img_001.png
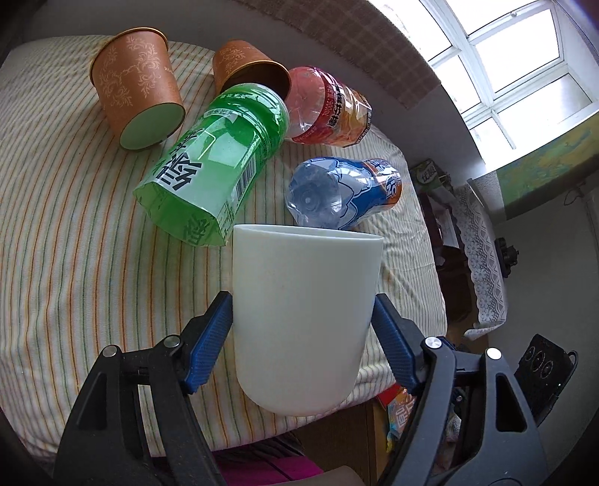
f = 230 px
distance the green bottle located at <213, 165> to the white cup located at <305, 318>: 9 centimeters
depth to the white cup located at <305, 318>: 8 centimeters
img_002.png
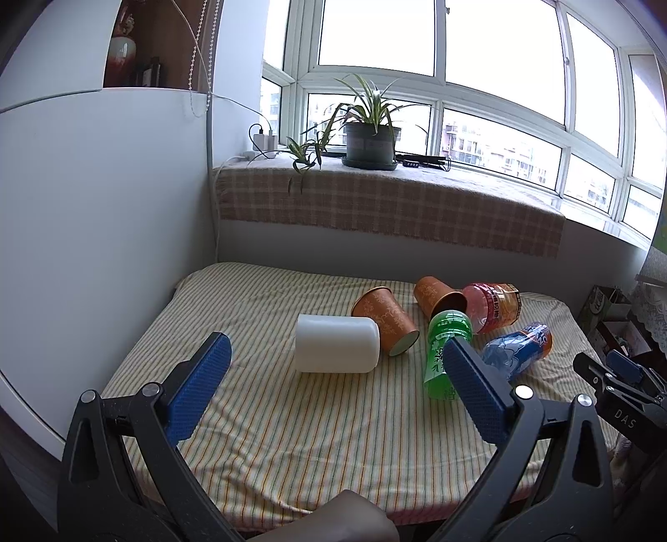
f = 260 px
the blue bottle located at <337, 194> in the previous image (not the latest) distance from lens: 16 centimeters
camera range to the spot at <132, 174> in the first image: 13 centimeters
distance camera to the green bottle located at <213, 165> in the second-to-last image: 11 centimeters
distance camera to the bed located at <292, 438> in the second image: 22 centimeters
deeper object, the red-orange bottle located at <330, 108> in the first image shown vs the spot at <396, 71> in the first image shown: the spot at <396, 71> in the first image shown
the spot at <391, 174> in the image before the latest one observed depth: 22 centimeters
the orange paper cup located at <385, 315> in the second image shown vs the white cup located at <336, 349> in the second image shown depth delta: 5 centimeters
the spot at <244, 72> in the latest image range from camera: 56 centimeters
